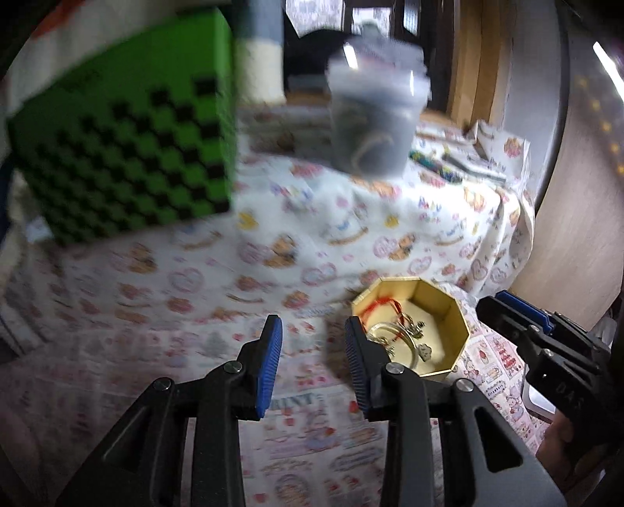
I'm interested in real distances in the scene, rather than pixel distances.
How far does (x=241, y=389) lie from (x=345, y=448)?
155mm

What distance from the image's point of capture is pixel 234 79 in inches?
5.41

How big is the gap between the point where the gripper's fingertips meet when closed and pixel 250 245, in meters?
0.10

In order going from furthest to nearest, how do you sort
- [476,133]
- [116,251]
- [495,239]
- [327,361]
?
[476,133] → [495,239] → [327,361] → [116,251]

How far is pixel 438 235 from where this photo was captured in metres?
0.24

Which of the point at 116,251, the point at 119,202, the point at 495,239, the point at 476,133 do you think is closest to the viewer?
the point at 119,202

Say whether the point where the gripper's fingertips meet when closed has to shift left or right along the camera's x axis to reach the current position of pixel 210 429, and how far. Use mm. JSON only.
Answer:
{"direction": "left", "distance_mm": 26}

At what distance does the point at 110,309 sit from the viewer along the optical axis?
0.681 ft

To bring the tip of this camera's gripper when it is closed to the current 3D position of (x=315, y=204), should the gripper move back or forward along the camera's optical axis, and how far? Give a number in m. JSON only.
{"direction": "forward", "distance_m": 0.058}

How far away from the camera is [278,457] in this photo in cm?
14.9

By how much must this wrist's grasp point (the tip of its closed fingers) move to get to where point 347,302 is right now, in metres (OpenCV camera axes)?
(0.044, 0.016, 0.150)

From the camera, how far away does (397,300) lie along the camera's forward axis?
28.0cm

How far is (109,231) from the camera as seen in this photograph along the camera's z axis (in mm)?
132

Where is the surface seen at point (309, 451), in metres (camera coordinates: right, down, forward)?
(0.000, 0.160, 0.154)

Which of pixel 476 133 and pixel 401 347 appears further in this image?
pixel 476 133

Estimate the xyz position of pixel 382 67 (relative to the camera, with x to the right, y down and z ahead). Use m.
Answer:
(0.055, -0.148, 0.133)

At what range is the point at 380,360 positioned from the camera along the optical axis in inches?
3.25

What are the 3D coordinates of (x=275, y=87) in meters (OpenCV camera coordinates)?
(-0.029, -0.141, 0.158)

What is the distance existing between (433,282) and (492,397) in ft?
0.60

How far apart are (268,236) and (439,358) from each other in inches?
8.51

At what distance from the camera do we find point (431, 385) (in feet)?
0.22

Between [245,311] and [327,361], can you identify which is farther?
[245,311]

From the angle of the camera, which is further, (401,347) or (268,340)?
(401,347)

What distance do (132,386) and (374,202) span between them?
301 mm

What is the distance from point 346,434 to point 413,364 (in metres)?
0.10

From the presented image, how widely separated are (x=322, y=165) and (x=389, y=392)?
0.664ft

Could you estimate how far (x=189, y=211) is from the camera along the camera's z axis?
0.14 metres
